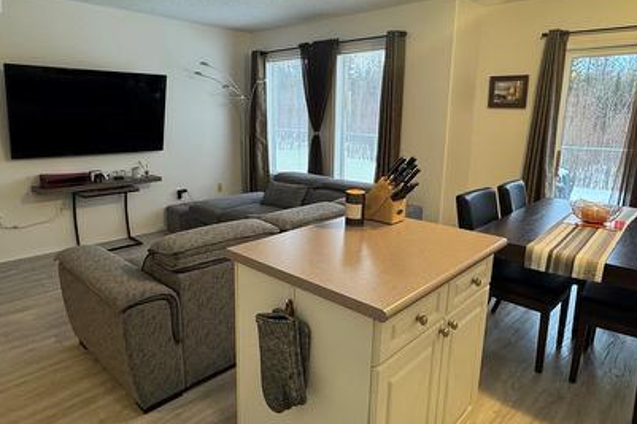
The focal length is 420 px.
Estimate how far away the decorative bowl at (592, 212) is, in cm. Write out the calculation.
Edge pixels: (571, 202), (618, 210)
Actual span ≈ 28.6 cm
Span in the image = √((618 - 571)² + (210 - 202)²) = 48 px
Distance = focal length × actual span / span in the image = 420 × 28.6 / 48 = 250.2 cm
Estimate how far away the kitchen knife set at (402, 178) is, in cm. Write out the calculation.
Edge pixels: (402, 157), (402, 199)
Actual span ≈ 20.3 cm
Span in the image = 199 - 157 = 42 px
Distance = focal length × actual span / span in the image = 420 × 20.3 / 42 = 203.0 cm
